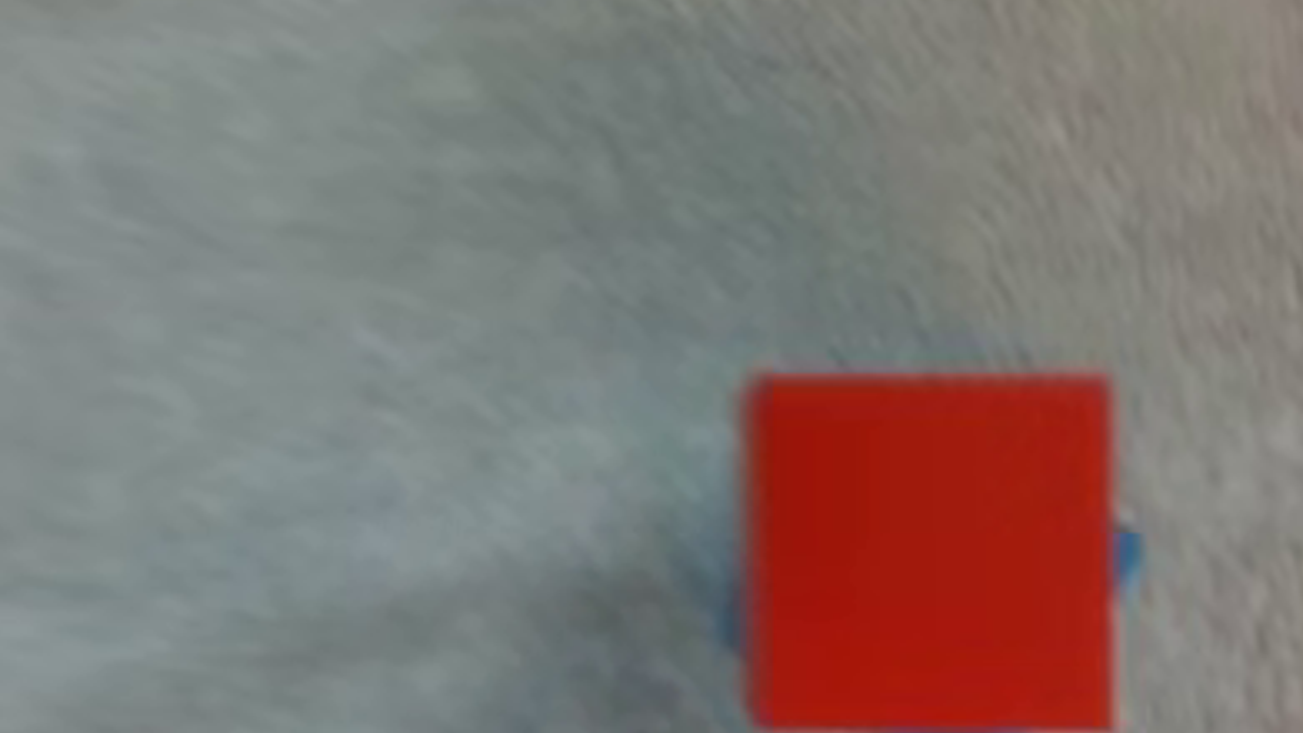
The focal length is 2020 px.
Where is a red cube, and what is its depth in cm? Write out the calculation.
Position in the image: (928, 511)
Endpoints: (751, 554), (1111, 554)
Apparent size = 1111 - 751 = 360 px
Actual size ≈ 3.8 cm
Distance from the camera = focal length * actual size / apparent size = 2020 * 3.8 / 360 = 21.3 cm
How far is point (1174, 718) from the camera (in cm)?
29.8
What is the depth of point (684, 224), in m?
0.289
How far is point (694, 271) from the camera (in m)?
0.289
